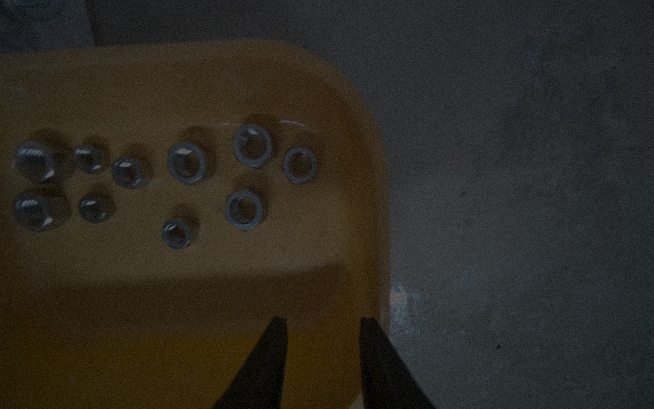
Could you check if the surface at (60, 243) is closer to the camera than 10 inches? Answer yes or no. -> yes
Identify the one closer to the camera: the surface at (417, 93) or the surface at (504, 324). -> the surface at (417, 93)
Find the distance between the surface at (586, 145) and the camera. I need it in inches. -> 6.1 inches
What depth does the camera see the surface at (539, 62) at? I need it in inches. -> 5.8 inches
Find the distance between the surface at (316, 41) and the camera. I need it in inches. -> 5.7 inches
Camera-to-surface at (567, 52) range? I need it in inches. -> 5.8 inches
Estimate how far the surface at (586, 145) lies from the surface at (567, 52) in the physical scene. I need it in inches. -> 2.3 inches
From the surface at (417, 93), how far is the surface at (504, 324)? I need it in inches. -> 6.8 inches
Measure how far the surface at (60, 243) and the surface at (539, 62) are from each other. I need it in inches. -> 13.6 inches
